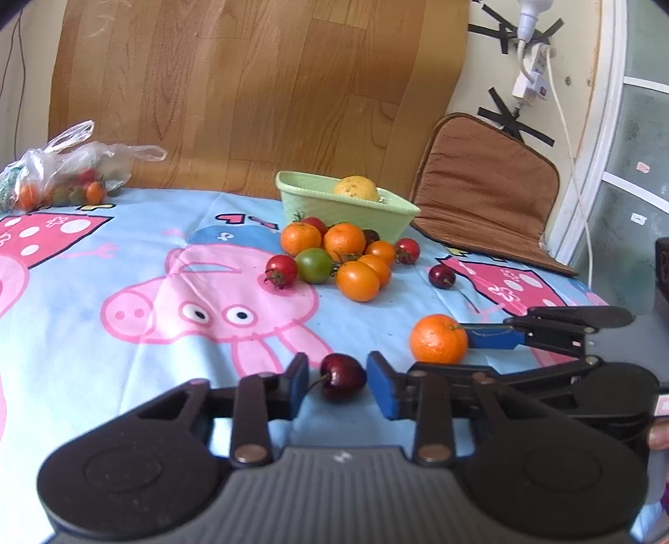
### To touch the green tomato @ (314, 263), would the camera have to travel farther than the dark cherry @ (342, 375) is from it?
Yes

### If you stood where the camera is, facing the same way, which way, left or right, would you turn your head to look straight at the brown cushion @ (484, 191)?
Right

